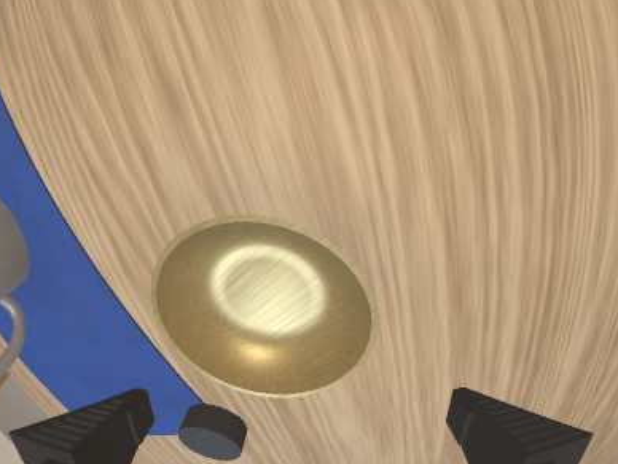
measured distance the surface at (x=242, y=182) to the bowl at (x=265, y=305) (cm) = 6.4
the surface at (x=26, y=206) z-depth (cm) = 16.3
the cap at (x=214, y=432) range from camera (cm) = 20.3
